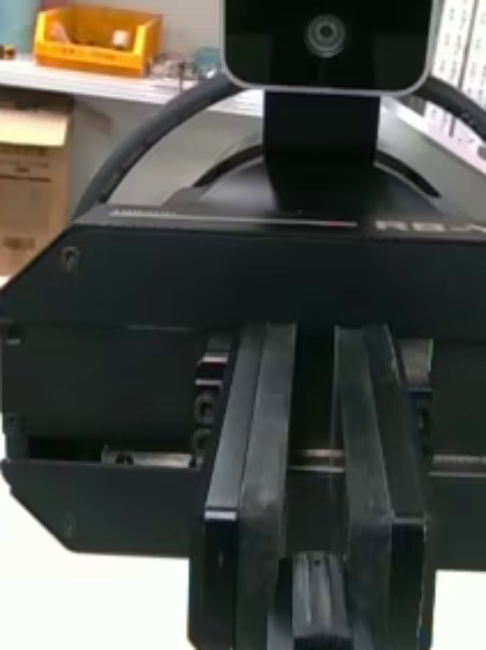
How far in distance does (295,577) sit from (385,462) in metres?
0.020

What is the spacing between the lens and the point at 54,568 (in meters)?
0.839

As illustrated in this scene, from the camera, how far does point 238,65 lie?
192 millimetres

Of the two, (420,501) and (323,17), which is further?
(323,17)

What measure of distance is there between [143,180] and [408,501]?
9.786ft

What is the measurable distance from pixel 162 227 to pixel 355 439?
0.190ft

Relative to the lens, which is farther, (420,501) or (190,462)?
(190,462)

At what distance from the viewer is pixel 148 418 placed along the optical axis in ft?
0.565

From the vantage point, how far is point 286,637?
0.363 ft

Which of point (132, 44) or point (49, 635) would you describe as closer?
point (49, 635)

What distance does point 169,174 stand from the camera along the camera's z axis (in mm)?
3022

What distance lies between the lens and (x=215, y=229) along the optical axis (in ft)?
0.550

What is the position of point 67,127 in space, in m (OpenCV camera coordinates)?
(-0.517, -0.587, 2.677)

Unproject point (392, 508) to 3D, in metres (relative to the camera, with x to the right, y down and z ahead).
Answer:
(0.019, 0.023, 0.115)

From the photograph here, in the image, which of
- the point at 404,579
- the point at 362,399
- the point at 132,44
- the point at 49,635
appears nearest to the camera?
the point at 404,579

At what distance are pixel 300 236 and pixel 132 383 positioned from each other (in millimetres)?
41

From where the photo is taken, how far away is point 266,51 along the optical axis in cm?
19.0

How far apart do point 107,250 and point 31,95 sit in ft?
9.038

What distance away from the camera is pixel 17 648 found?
0.748 m

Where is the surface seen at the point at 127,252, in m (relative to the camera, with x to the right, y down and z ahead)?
(-0.021, -0.014, 0.167)

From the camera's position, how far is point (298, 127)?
0.707ft

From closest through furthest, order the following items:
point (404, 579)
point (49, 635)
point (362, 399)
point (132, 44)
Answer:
1. point (404, 579)
2. point (362, 399)
3. point (49, 635)
4. point (132, 44)

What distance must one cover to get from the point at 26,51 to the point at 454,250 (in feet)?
8.980
